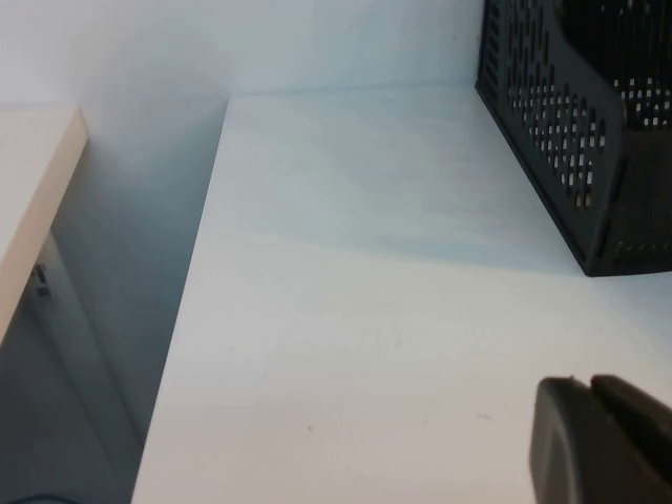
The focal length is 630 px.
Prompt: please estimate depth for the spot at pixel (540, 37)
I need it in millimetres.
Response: 419mm

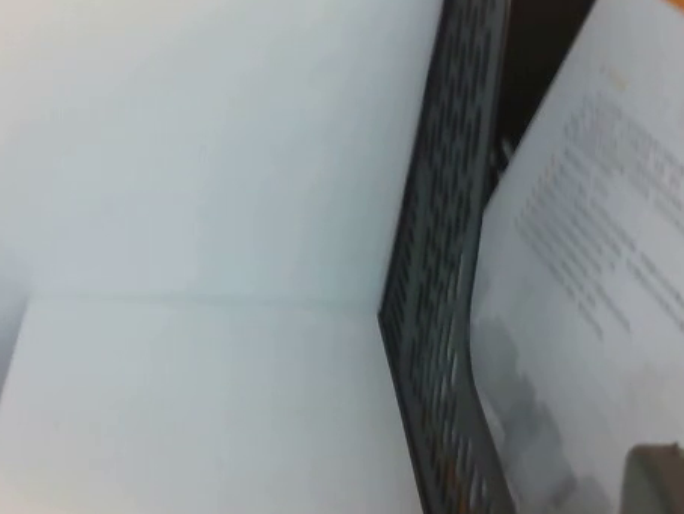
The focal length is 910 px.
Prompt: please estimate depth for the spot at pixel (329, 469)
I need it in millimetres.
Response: 513mm

